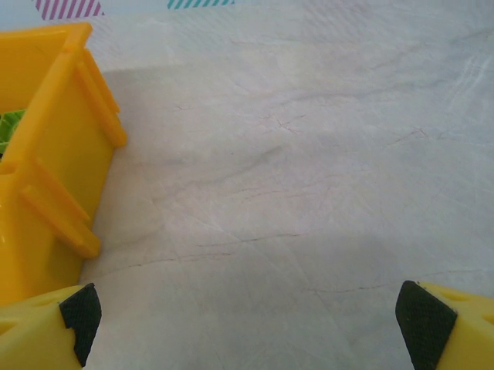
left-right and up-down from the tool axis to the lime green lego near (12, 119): 0.168 m to the left, then 0.020 m up
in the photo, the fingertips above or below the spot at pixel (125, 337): above
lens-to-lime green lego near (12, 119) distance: 0.216 m
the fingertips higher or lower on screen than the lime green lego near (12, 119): lower
